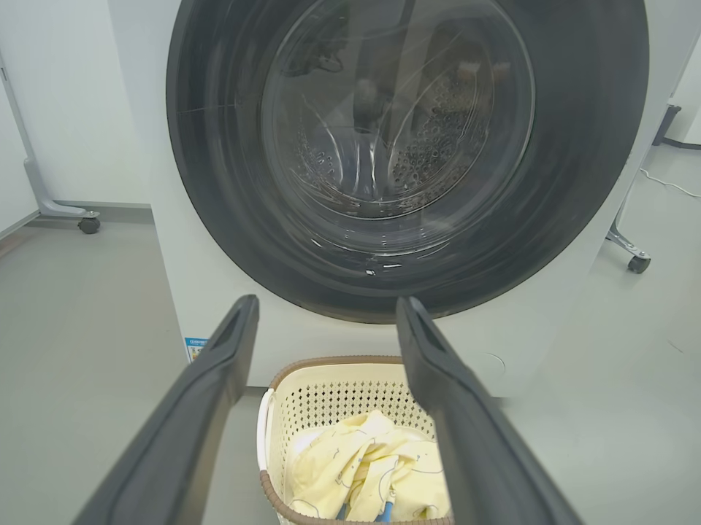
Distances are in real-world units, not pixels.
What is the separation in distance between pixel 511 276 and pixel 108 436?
2.123ft

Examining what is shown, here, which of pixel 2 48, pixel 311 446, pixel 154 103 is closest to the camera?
pixel 154 103

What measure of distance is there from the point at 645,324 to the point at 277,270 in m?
0.94

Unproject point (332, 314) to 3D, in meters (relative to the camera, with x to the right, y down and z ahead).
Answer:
(-0.025, 0.071, 0.491)

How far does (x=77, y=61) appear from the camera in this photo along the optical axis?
33.50 inches

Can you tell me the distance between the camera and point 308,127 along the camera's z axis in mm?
422

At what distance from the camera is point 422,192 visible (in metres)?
0.48

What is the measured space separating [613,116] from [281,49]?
1.108ft

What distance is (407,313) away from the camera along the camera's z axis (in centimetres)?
9.7

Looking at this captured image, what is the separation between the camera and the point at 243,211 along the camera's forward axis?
0.41 m

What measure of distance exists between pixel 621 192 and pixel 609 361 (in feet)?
1.66

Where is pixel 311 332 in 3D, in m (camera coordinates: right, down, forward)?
(-0.061, 0.108, 0.551)

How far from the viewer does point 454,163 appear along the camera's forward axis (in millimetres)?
461

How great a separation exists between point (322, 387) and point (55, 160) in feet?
3.53

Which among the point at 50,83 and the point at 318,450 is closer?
the point at 318,450

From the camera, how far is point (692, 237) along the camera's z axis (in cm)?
132.3

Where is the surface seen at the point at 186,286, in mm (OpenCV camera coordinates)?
(-233, 34, 494)

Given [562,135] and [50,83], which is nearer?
[562,135]

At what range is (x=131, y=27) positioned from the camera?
32.0 cm

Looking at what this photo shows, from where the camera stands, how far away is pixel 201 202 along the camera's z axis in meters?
0.40

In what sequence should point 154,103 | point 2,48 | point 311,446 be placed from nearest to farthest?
point 154,103 < point 311,446 < point 2,48

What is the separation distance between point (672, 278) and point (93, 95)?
172.1 centimetres
